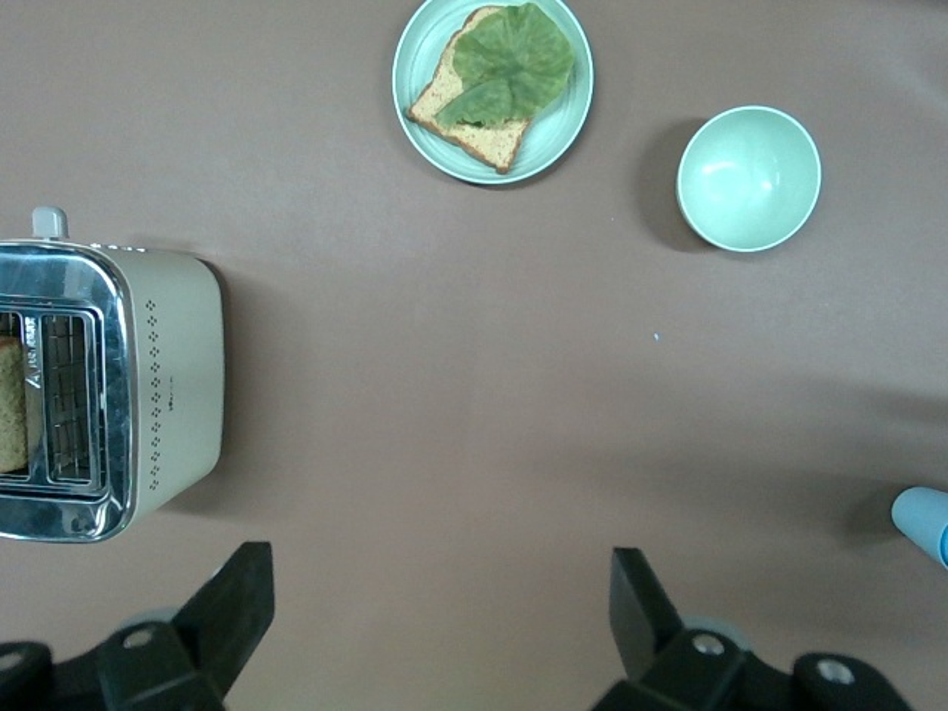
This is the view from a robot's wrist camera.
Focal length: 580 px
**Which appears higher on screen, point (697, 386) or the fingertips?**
point (697, 386)

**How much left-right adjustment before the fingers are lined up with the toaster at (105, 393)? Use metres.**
left 0.290m

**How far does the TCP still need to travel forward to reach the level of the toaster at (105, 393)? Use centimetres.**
roughly 29.5cm

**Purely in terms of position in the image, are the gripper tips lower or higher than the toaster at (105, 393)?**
lower

